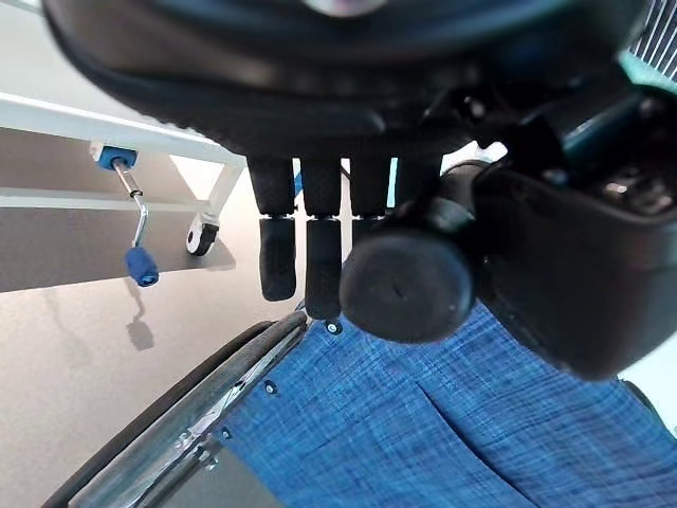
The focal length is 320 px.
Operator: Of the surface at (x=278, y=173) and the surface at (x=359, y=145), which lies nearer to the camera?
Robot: surface at (x=359, y=145)
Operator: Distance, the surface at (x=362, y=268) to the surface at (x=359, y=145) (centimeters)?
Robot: 3.0
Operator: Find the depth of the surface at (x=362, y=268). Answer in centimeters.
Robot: 6.5
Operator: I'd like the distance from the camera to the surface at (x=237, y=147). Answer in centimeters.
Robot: 7.7
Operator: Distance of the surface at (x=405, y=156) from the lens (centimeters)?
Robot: 7.9
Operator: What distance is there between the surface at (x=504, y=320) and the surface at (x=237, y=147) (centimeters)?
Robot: 7.3
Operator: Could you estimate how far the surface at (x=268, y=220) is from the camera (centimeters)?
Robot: 12.6
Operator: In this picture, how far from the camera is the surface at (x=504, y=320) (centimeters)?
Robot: 6.9
